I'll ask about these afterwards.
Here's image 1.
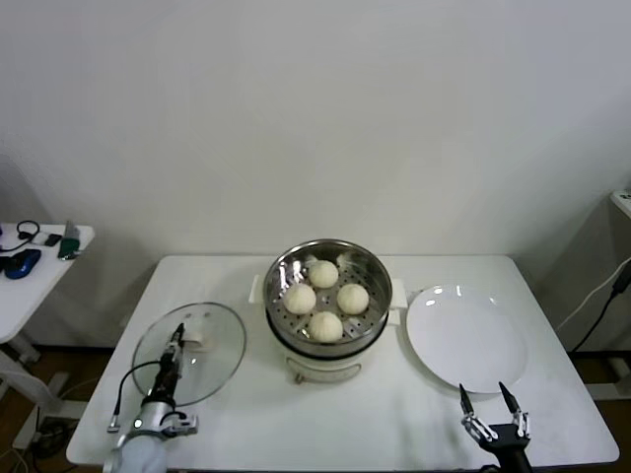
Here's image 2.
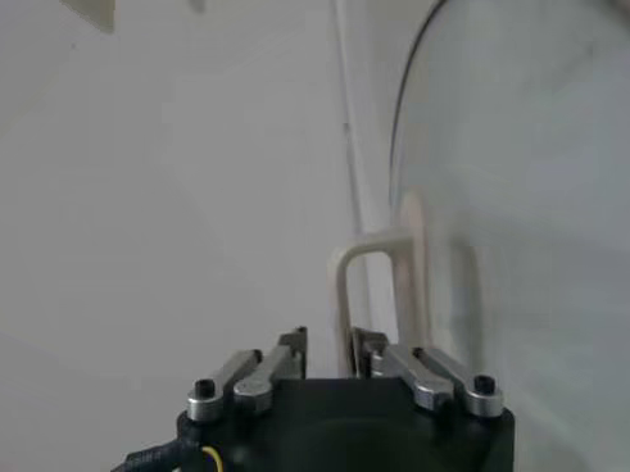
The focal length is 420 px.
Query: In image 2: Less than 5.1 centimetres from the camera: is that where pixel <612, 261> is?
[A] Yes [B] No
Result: [B] No
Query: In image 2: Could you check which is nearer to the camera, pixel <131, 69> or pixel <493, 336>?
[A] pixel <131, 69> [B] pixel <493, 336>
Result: [B] pixel <493, 336>
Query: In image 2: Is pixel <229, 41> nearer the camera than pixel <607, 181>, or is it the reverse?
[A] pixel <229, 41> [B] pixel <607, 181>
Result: [B] pixel <607, 181>
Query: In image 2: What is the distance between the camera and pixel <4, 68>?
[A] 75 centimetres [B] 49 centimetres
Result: [B] 49 centimetres
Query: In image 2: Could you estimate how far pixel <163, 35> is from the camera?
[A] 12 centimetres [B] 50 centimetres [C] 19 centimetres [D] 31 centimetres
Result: [B] 50 centimetres
